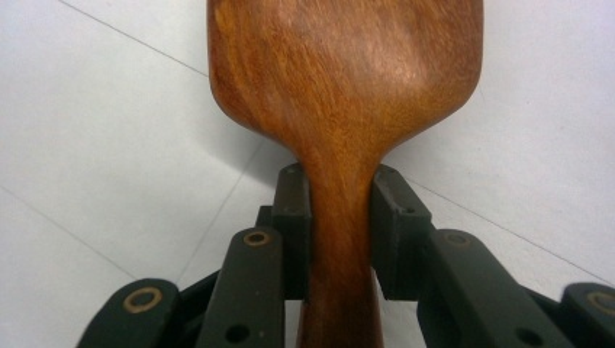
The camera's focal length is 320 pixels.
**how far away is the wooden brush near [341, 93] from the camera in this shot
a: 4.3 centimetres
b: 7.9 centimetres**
b: 7.9 centimetres

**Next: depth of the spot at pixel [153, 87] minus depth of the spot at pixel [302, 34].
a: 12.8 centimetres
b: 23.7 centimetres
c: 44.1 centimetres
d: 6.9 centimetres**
d: 6.9 centimetres

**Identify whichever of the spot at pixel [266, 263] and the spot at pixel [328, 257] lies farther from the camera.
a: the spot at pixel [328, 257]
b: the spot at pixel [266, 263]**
a: the spot at pixel [328, 257]

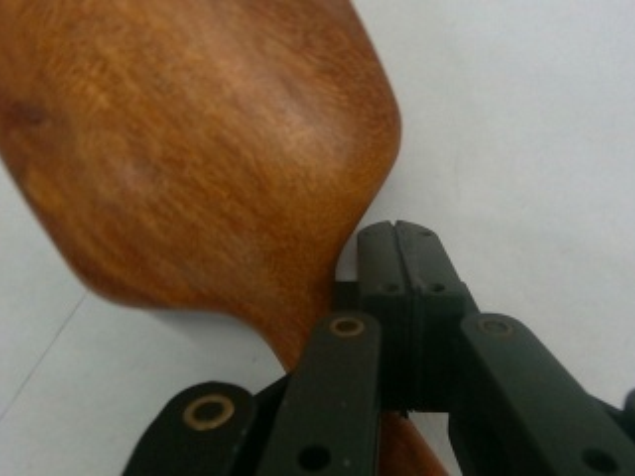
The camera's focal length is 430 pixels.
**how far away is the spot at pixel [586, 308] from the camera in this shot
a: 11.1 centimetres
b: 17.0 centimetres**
a: 11.1 centimetres

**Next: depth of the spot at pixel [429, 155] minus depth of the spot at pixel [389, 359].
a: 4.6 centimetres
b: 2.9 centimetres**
a: 4.6 centimetres

